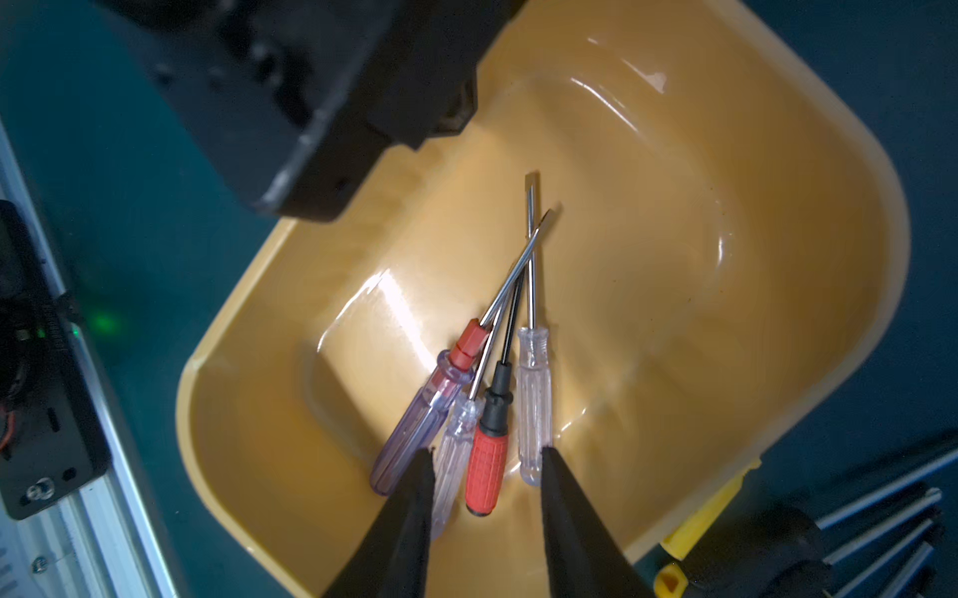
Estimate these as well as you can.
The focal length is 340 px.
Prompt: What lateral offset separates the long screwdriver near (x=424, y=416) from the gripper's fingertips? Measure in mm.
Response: 29 millimetres to the left.

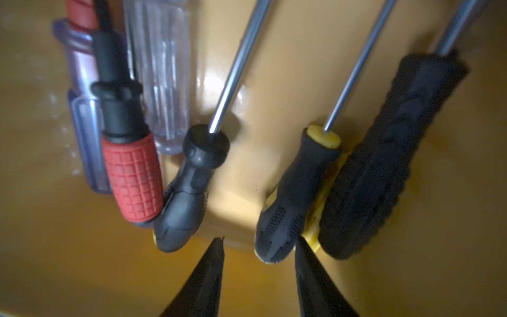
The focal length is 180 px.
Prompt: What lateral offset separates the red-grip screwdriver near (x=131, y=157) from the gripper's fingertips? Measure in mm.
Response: 53 millimetres to the left.

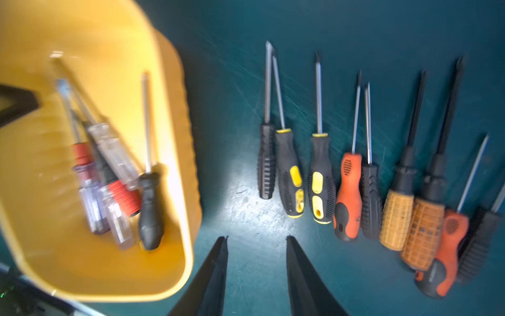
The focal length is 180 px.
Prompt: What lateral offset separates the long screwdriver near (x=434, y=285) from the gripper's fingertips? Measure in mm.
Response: 175 millimetres to the right.

